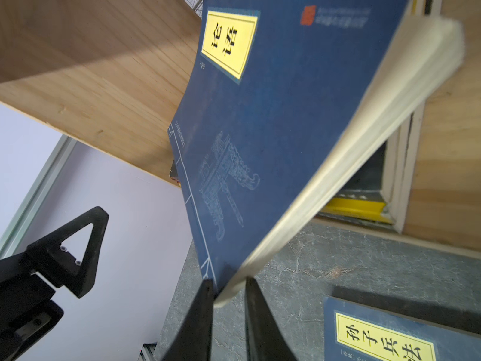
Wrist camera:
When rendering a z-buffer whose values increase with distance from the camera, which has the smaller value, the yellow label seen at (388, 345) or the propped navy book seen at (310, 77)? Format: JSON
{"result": "the propped navy book"}
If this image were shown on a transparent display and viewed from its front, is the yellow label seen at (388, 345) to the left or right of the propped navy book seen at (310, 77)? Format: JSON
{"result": "right"}
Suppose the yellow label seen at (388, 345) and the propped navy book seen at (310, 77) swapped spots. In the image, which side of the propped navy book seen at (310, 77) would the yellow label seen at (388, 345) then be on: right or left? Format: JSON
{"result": "left"}
